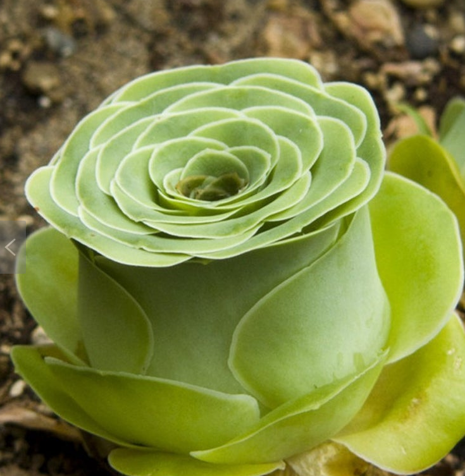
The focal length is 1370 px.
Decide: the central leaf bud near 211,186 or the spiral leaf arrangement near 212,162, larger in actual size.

Going with the spiral leaf arrangement.

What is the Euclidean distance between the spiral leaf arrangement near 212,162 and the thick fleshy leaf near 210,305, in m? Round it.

That's roughly 0.03 m.

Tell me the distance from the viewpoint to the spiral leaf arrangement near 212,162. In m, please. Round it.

That's 0.26 m.

